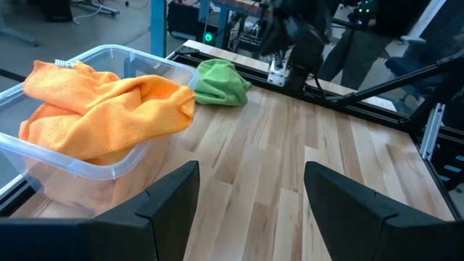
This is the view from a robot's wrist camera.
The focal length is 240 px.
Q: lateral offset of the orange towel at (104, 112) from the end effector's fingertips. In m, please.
left 0.156 m
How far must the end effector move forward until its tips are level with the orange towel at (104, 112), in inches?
6.1 in
